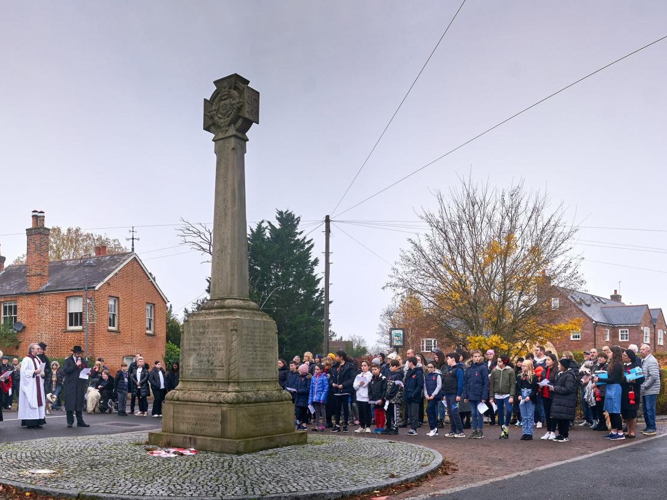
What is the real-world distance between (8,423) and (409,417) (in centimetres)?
879

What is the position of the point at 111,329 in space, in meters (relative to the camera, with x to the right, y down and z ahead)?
(-10.91, 3.91, 39.31)

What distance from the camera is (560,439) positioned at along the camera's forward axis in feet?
47.5

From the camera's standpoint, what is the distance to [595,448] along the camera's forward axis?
42.7ft

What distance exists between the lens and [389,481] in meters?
8.64

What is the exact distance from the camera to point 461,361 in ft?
53.9

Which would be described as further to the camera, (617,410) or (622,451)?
(617,410)

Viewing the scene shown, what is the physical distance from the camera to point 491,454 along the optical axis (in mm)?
12194

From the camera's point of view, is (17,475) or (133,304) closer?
(17,475)

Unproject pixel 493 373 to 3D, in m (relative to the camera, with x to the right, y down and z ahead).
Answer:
(3.09, 2.41, 16.36)

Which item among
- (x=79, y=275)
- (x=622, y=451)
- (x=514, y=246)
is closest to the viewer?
(x=622, y=451)

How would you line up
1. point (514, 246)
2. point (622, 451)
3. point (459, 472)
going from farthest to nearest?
point (514, 246), point (622, 451), point (459, 472)

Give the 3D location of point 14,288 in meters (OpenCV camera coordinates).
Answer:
(-16.15, 1.97, 40.05)

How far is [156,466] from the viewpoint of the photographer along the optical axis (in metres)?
9.15

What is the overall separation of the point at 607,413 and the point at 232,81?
1005 centimetres

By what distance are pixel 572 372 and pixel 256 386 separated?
19.1ft

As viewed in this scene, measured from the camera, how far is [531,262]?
30718mm

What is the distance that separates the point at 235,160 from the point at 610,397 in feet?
26.3

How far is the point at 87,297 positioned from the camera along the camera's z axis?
124 ft

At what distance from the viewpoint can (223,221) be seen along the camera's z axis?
461 inches

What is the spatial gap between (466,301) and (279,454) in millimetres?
21135

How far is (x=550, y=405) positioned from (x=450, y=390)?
6.66ft

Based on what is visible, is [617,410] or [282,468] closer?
[282,468]
